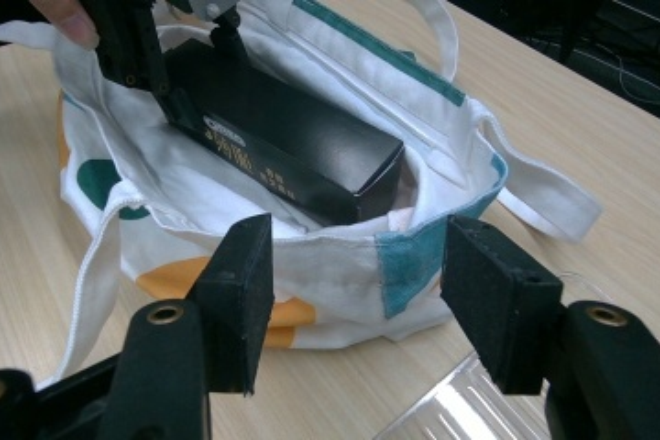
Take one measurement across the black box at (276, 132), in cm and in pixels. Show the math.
True span ~ 6.3 cm
Opposite edges: (253, 177), (298, 91)
Span in the image = sqrt((298 - 253)**2 + (177 - 91)**2) = 97 px
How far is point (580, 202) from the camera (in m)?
0.209
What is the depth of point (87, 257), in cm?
17.0
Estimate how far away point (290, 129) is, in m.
0.240
